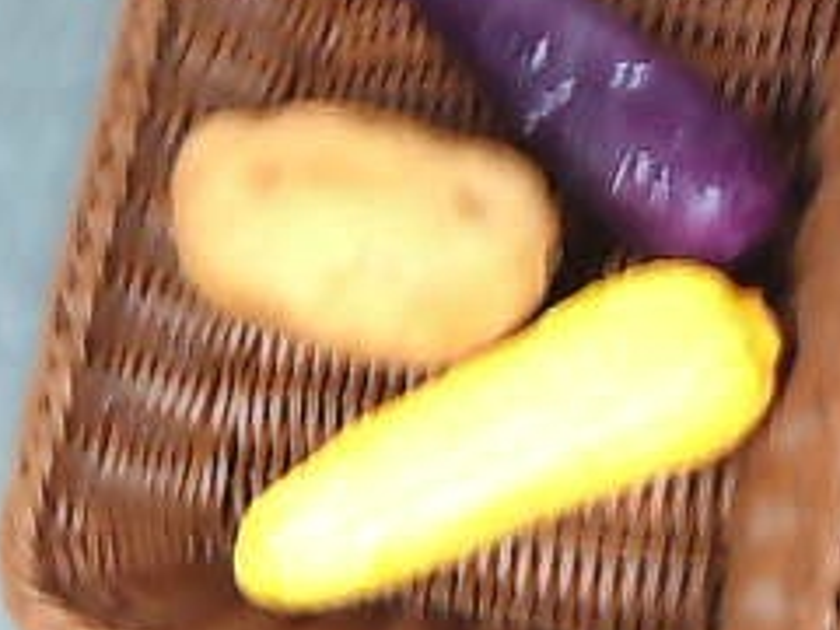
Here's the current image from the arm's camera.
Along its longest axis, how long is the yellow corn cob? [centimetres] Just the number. 12.9
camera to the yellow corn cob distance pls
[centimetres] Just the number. 33.7
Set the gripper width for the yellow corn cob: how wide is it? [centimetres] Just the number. 3.9
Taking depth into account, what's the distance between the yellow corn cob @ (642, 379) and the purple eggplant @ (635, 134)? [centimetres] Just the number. 5.5
